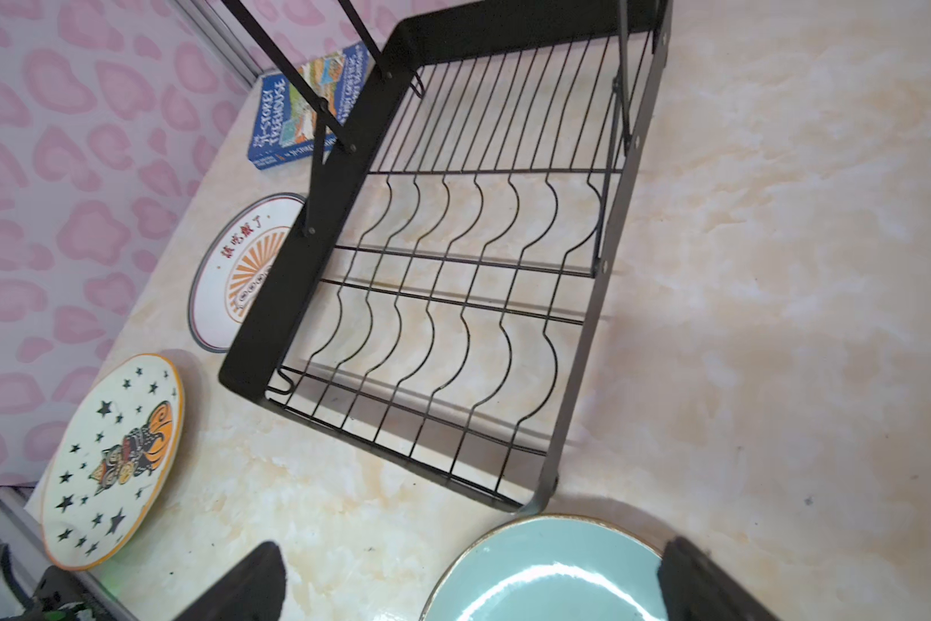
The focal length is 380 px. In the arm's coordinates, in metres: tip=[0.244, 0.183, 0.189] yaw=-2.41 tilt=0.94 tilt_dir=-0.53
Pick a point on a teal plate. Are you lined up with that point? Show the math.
Teal plate: pixel (545, 607)
Going straight down, the gripper lands at: (568, 539)
Error right in the picture ≈ -0.019 m
Error up in the picture ≈ -0.035 m
Picture right, in the arm's axes = (cos(yaw), sin(yaw)) = (cos(-2.41), sin(-2.41)) = (-0.744, -0.668)
Picture up, in the arm's axes = (-sin(yaw), cos(yaw)) = (0.668, -0.744)
Move = error right × picture right + error up × picture up = -0.019 × (-0.744, -0.668) + (-0.035) × (0.668, -0.744) = (-0.009, 0.039) m
Goal = tip + move = (0.244, 0.183) + (-0.009, 0.039) = (0.235, 0.222) m
Distance to move = √((-0.009)² + 0.039²) = 0.040 m
Lined up (within 0.02 m)? 0.040 ≥ 0.02, so no
